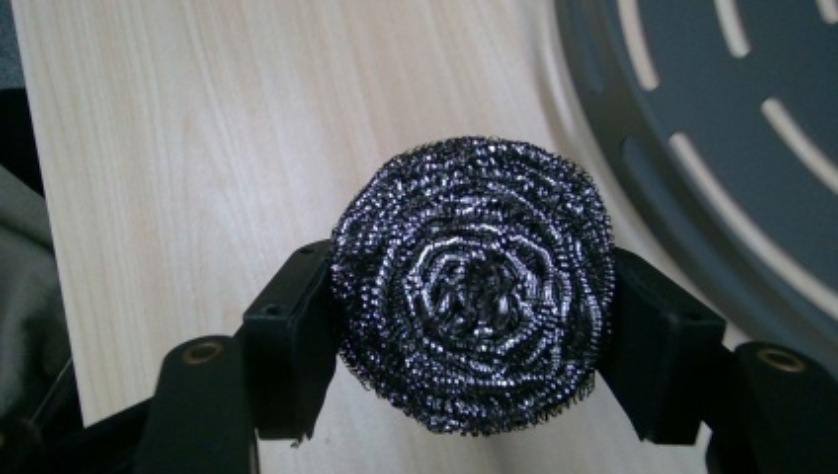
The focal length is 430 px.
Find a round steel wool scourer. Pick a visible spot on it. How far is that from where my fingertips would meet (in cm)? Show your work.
Where the fingertips would meet: pixel (452, 261), depth ≈ 11.2 cm
Round steel wool scourer: pixel (473, 241), depth ≈ 6.6 cm
Ahead = object depth − fingertip depth = 6.6 − 11.2 = -4.6 cm
Right of the fingertips ≈ 0.0 cm
Down from the fingertips ≈ -0.6 cm
Distance = √(ahead² + right² + down²) = √((-4.6)² + 0.0² + (-0.6)²) = 4.6 cm
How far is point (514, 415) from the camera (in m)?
0.068
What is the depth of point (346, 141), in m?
0.186
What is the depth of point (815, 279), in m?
0.165
